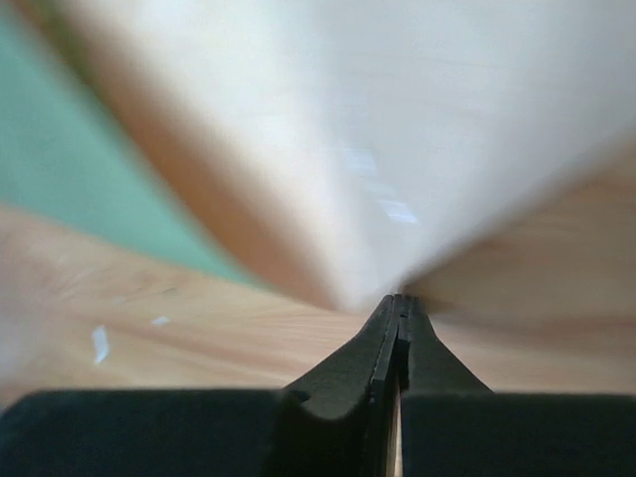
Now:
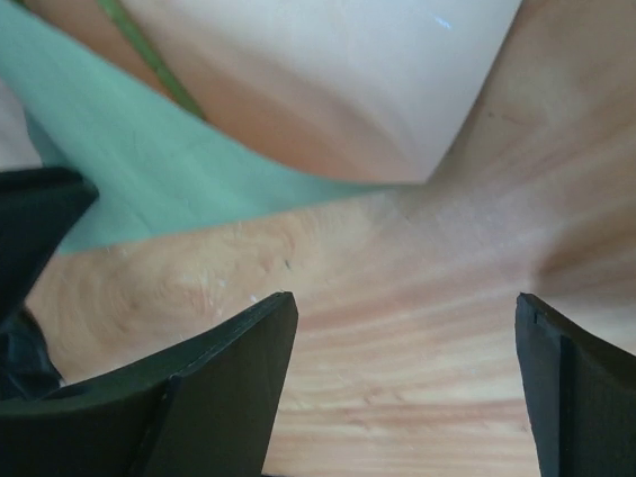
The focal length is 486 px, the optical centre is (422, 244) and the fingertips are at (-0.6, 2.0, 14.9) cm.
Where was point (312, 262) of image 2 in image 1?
[195, 303]
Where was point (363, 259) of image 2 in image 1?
[251, 322]
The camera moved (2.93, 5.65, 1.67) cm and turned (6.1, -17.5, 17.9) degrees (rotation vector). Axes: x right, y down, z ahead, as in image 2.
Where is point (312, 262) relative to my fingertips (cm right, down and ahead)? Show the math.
Same point in image 1: (195, 303)
Lens distortion: small
With the camera's turn undone = (195, 303) rotated by (-6.1, 17.5, -17.9) degrees = (387, 390)
Parallax in y = 390 − 262 = 128 px
Pixels from centre = 390 − 244 = 146 px
Depth = (focal length × move down − pixels from centre × move ahead) ÷ parallax = (486 × 5.65 − 146 × 1.67) ÷ 128 = (2745.9 − 243.82) ÷ 128 = 2502.08 ÷ 128 = 19.5 cm
Right of the camera = (x − centre x) × depth ÷ focal length = (312 − 422) × 19.5 ÷ 486 = -4.4 cm
Down from the camera = (y − centre y) × depth ÷ focal length = (262 − 244) × 19.5 ÷ 486 = 0.7 cm
From the fingertips = (right, down, depth) − fingertips = (-4.4, 0.7, 19.5) − (-0.6, 2.0, 14.9) = (-3.8, -1.3, 4.6) cm
Between the fingers? no
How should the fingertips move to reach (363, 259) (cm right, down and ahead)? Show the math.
Same point in image 1: (251, 322)
Lens distortion: small
With the camera's turn undone = (251, 322) rotated by (-6.1, 17.5, -17.9) degrees = (440, 396)
Parallax in y = 396 − 259 = 137 px
Pixels from centre = 396 − 244 = 152 px
Depth = (focal length × move down − pixels from centre × move ahead) ÷ parallax = (486 × 5.65 − 152 × 1.67) ÷ 137 = (2745.9 − 253.84) ÷ 137 = 2492.06 ÷ 137 = 18.2 cm
Right of the camera = (x − centre x) × depth ÷ focal length = (363 − 422) × 18.2 ÷ 486 = -2.2 cm
Down from the camera = (y − centre y) × depth ÷ focal length = (259 − 244) × 18.2 ÷ 486 = 0.6 cm
From the fingertips = (right, down, depth) − fingertips = (-2.2, 0.6, 18.2) − (-0.6, 2.0, 14.9) = (-1.6, -1.4, 3.3) cm
Between the fingers? no
